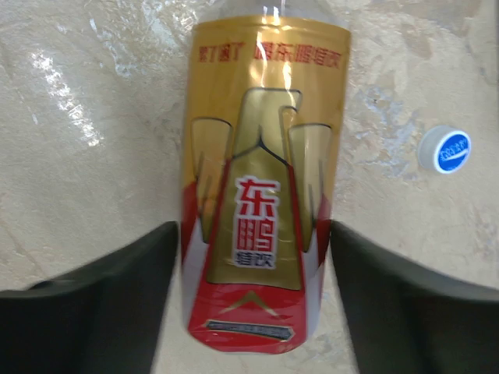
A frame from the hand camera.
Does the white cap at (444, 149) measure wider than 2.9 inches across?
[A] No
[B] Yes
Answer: [A] No
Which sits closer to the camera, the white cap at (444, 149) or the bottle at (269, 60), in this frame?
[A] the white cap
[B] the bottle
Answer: [B] the bottle
